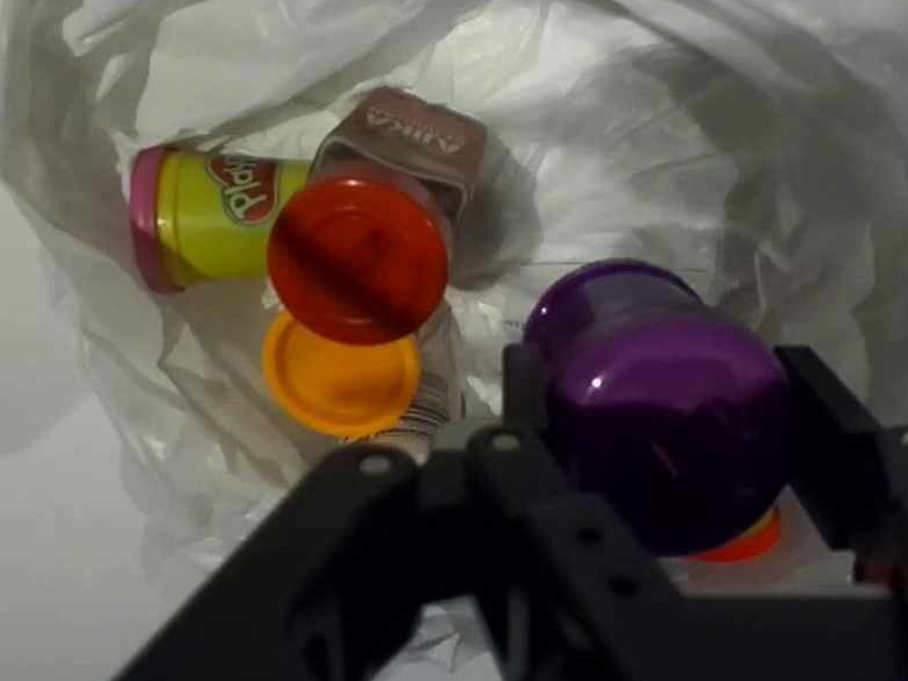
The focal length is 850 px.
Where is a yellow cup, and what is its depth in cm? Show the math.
Pixel: (208, 198)
Edge pixels: (208, 280), (221, 153)
Size in pixels = √((221 - 208)² + (280 - 153)²) = 128 px
Real size ≈ 4.2 cm
Distance from the camera = focal length · real size / size in pixels = 850 · 4.2 / 128 = 27.9 cm
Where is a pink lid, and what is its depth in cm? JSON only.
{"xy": [153, 157], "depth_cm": 27.1}
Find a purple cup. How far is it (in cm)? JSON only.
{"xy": [669, 394], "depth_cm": 14.8}
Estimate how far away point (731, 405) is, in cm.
14.9
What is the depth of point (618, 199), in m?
0.301
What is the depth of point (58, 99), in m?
0.243
